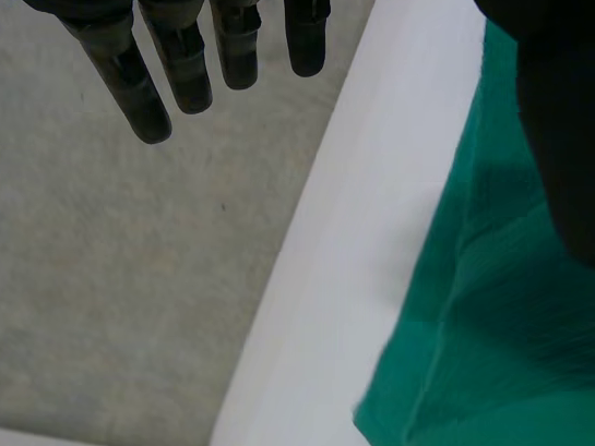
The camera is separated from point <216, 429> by 23.8 inches.
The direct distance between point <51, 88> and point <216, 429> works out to 19.8 inches.
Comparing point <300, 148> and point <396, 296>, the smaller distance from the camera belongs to point <396, 296>.
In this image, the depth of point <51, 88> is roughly 21.6 inches.
